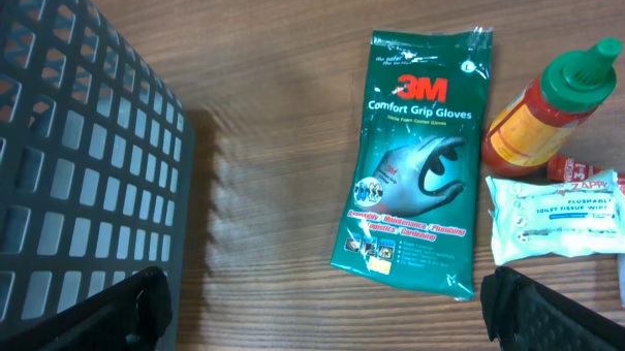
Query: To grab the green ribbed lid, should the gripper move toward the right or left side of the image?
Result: right
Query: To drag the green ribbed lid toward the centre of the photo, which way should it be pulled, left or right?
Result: left
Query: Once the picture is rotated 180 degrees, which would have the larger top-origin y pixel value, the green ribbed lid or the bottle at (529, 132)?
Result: the green ribbed lid
